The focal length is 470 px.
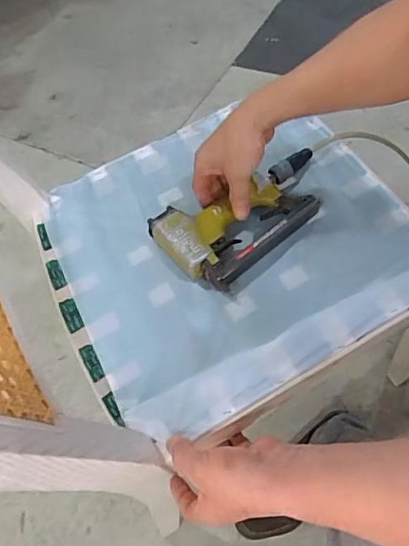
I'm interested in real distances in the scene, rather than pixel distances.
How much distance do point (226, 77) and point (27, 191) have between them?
94.6 centimetres

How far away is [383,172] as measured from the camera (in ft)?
3.694

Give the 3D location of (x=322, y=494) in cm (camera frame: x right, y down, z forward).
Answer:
(9.8, 17.6, 38.3)

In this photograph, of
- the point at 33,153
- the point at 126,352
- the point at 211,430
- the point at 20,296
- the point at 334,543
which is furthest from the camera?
the point at 33,153

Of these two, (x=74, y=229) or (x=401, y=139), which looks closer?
(x=74, y=229)

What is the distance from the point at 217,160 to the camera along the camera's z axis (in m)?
0.551

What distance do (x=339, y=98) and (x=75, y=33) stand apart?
1.429 metres

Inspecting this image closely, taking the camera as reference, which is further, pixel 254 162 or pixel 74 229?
pixel 74 229

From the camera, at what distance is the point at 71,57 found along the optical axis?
5.103 feet

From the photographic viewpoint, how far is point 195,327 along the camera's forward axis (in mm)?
577

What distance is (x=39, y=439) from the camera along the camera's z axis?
13.12 inches

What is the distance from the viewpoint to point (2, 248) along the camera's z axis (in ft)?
3.789

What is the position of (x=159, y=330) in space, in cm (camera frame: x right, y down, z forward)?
(-5.0, 6.6, 58.5)

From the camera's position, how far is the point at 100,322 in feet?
1.967

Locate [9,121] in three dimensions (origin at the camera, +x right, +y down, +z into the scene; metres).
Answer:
(-0.561, -0.451, 1.421)

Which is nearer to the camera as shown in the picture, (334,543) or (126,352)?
(334,543)

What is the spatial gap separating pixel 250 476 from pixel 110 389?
0.202 meters

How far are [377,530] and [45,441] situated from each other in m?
0.254

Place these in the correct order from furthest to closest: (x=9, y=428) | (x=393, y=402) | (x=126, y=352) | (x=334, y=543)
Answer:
(x=393, y=402) > (x=126, y=352) > (x=334, y=543) > (x=9, y=428)

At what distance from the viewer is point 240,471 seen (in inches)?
16.86

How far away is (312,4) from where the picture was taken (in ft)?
5.021

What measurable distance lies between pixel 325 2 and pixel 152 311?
1.451 metres

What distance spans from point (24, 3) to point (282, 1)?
0.949 metres
